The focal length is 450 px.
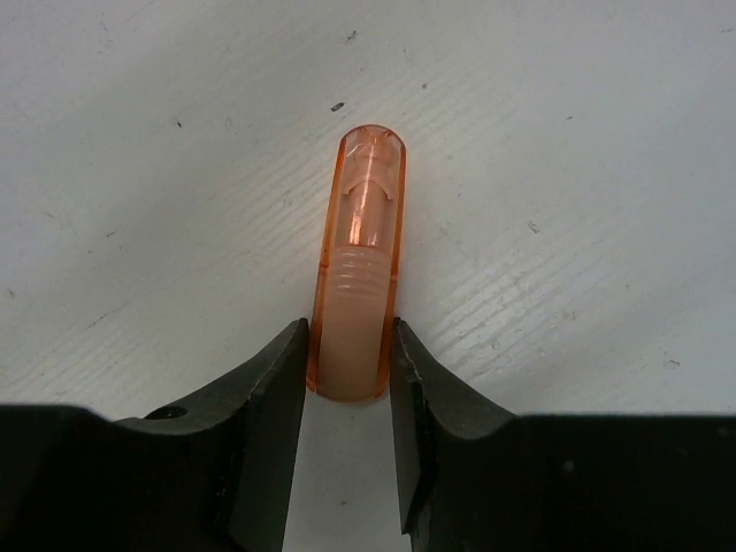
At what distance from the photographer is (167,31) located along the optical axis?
0.14m

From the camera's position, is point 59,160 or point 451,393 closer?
point 451,393

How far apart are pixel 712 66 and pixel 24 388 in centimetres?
25.2

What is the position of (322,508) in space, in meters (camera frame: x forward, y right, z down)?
(0.159, -0.016, 0.080)

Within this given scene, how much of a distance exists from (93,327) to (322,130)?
103mm

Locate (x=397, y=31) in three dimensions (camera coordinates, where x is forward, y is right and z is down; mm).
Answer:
(140, 9, -79)

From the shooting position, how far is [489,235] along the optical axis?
0.15 m

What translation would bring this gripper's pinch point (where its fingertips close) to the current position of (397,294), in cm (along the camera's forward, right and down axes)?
(0.0, 1.6, -1.3)

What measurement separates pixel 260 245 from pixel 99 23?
87 mm

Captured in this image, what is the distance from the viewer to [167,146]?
0.15 metres

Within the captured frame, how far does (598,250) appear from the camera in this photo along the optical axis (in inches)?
5.77

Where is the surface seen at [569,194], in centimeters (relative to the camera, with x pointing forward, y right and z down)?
(14.5, 6.5, -2.8)

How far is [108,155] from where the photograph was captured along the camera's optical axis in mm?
147

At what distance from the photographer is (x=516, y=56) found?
0.14 m

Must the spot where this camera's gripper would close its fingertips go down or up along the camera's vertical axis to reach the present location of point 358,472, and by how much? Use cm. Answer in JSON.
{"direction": "down", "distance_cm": 5.0}

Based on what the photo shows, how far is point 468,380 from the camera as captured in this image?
15.2cm

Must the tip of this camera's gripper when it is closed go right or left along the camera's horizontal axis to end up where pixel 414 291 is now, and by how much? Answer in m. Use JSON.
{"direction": "right", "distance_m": 0.022}

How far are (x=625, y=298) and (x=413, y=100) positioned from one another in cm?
9.5

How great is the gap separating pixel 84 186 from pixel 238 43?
0.228 feet

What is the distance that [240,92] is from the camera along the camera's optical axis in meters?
0.14

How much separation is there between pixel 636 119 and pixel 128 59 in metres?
0.16

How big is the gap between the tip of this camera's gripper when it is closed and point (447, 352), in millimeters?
34

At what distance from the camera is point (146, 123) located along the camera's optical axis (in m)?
0.14

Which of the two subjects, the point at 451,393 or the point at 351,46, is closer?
the point at 451,393

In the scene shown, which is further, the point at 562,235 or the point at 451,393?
the point at 562,235
